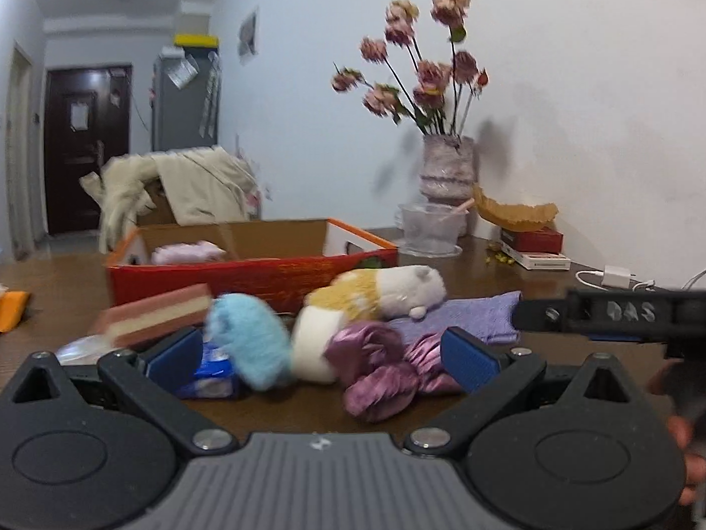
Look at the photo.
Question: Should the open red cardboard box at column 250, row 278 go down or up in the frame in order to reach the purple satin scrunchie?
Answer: down

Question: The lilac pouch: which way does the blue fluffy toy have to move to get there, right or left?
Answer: right

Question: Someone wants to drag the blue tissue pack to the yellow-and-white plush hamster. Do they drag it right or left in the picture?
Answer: right

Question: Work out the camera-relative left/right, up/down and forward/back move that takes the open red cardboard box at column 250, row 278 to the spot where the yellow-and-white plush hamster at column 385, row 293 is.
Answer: 0.135 m right / 0.011 m down / 0.029 m back

